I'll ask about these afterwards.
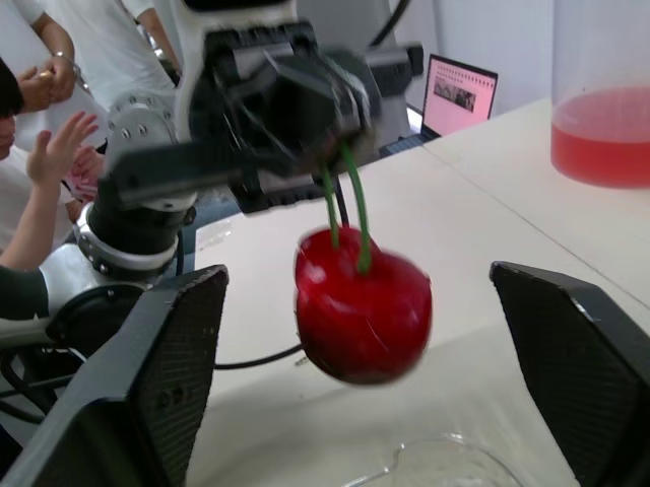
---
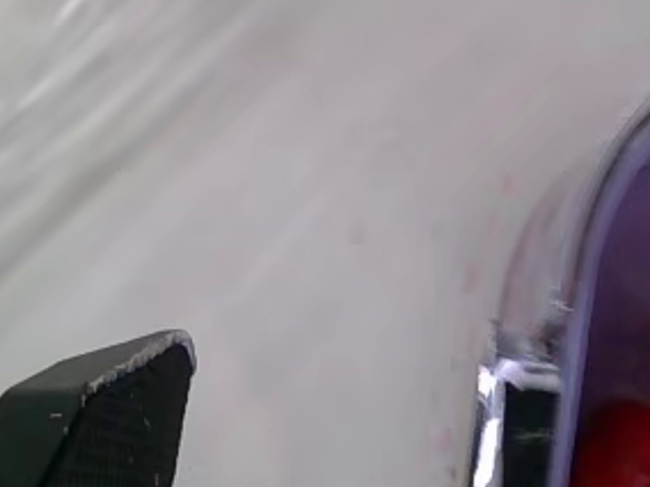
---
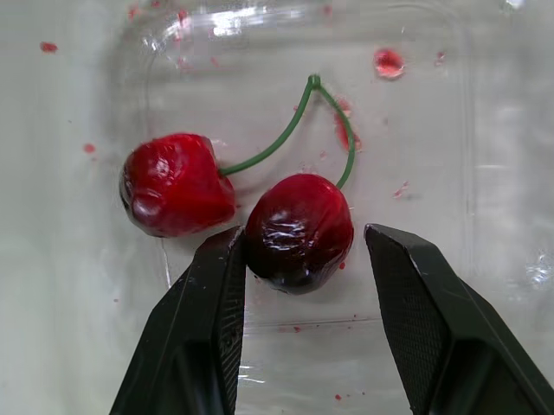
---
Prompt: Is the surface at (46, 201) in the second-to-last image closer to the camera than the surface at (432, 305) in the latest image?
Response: No.

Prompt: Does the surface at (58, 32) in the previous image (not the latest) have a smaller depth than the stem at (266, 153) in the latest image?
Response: No.

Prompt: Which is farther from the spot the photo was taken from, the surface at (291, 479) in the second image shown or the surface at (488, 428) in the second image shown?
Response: surface at (291, 479) in the second image shown

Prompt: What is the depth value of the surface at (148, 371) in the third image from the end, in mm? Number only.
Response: 59

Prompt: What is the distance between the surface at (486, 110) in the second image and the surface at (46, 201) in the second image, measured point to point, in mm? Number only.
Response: 94

